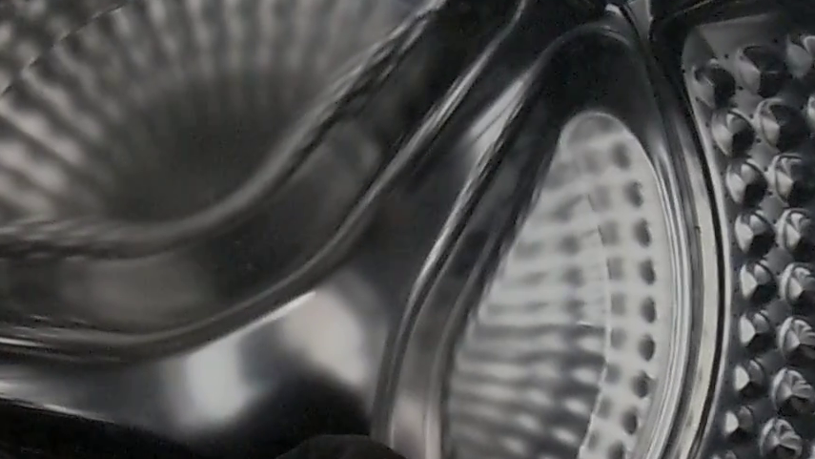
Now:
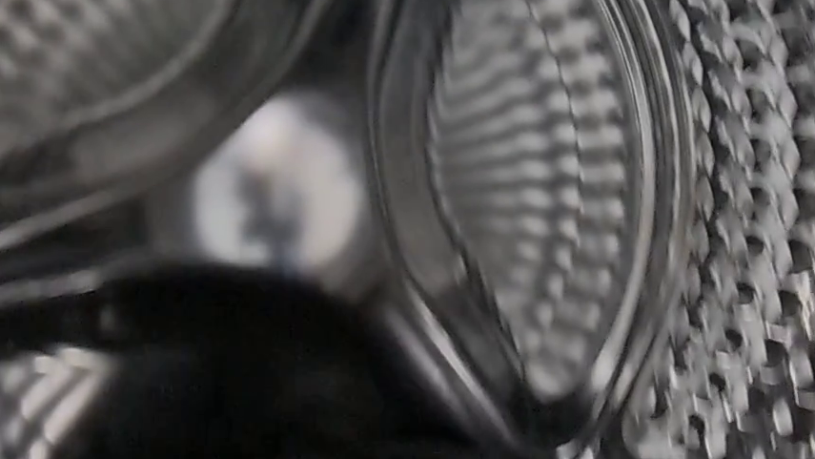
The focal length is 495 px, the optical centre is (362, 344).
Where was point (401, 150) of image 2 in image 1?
[415, 372]
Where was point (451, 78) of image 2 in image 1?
[493, 300]
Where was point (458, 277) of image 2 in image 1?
out of view
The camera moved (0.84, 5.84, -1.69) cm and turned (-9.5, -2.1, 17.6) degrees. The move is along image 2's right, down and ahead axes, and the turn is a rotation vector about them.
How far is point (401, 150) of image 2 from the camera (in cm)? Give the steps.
In image 1: (415, 372)
Lens distortion: too large to triangulate
Depth by eye ≈ 21.5 cm
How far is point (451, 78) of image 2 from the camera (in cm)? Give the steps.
In image 1: (493, 300)
Lens distortion: too large to triangulate
Depth by eye ≈ 22.4 cm
